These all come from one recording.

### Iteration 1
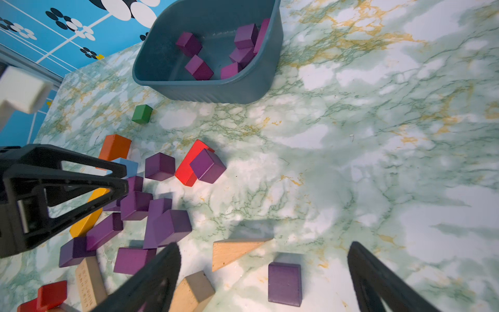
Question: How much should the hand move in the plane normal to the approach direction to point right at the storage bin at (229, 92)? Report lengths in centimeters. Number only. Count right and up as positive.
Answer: (-4, +5)

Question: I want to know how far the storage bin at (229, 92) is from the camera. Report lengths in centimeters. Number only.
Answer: 23


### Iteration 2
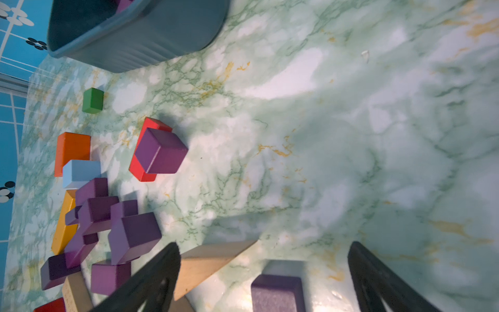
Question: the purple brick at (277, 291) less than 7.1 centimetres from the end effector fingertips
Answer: yes

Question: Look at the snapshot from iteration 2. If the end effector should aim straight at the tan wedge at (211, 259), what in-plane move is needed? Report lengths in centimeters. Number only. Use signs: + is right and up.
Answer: (-3, -2)

